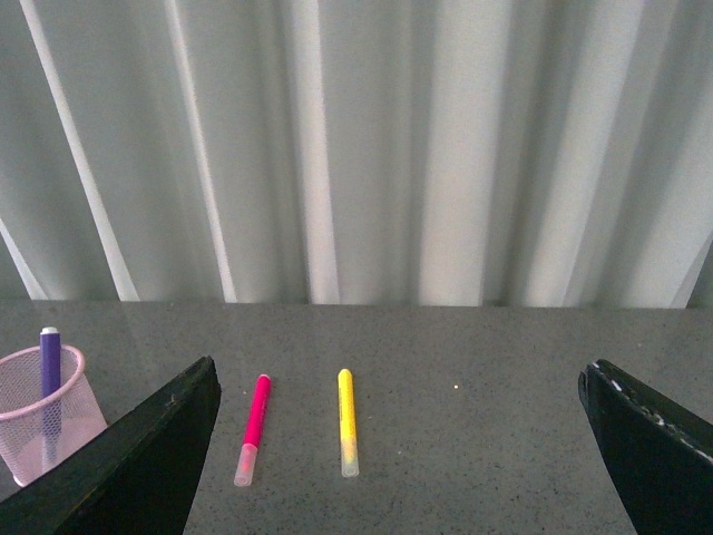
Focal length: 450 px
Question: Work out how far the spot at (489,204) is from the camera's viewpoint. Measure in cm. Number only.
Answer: 56.0

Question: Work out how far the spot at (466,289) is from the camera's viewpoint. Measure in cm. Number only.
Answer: 63.5

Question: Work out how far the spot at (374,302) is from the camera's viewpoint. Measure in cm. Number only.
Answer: 68.5

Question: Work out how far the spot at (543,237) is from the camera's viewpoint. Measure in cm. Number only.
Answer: 59.6

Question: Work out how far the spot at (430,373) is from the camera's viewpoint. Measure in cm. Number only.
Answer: 51.9

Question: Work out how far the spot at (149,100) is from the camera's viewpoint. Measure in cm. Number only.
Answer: 56.0

